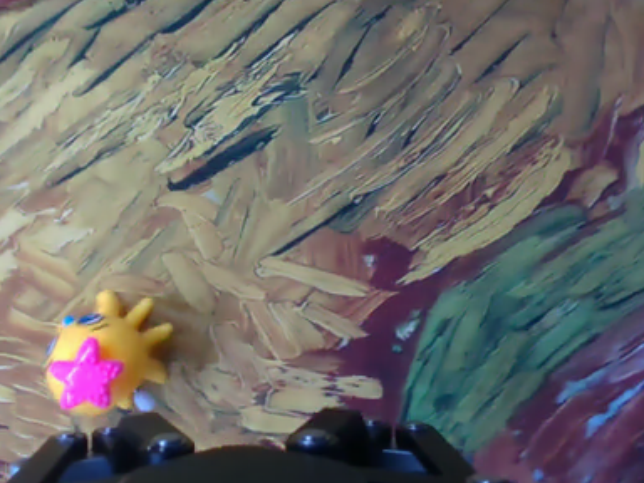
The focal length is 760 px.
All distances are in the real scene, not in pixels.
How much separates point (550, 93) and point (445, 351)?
5.60 inches

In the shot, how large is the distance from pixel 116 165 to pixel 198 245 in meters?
0.060

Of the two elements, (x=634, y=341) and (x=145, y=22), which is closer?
(x=145, y=22)

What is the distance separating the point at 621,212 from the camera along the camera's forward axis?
0.402 m

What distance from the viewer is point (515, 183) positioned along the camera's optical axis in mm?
398

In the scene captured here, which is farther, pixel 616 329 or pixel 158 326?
pixel 616 329

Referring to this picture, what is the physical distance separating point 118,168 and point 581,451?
0.278m

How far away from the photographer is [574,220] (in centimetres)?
40.0

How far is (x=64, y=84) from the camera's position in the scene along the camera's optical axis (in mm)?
380

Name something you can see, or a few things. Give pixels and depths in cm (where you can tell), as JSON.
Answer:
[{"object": "dark housing", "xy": [233, 478]}, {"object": "toy", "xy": [106, 356], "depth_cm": 33.2}, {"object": "cloth", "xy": [384, 151], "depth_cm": 39.2}]

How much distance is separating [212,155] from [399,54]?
0.359 feet

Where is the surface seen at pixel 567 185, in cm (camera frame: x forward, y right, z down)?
(39.9, 12.4, -2.9)

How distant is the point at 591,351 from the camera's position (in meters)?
0.403

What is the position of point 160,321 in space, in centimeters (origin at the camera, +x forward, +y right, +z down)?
(38.8, -8.4, 4.1)

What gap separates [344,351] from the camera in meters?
0.395

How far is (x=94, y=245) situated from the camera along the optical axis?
15.16 inches

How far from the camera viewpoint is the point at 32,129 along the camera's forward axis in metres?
0.380
